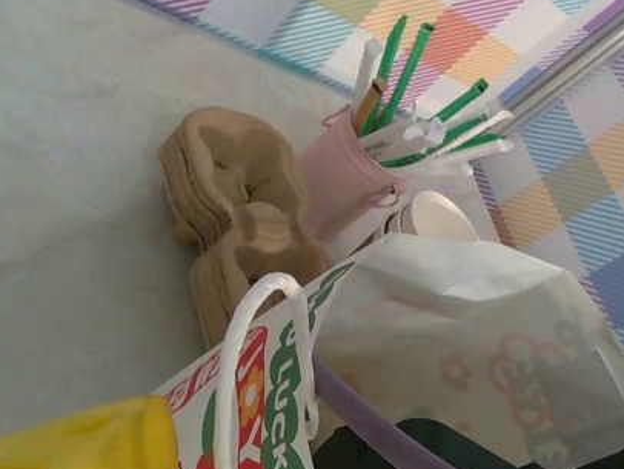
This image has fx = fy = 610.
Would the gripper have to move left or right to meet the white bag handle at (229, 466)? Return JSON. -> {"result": "left"}
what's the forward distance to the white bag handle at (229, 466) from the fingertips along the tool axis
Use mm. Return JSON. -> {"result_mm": 58}
